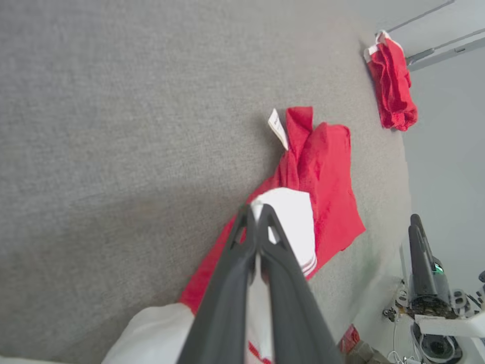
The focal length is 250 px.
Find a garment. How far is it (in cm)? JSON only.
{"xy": [385, 54], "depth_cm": 40.9}
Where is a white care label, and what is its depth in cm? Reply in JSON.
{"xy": [275, 122], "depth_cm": 20.8}
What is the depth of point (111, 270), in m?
0.13
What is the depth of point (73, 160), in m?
0.13
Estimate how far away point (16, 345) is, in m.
0.10
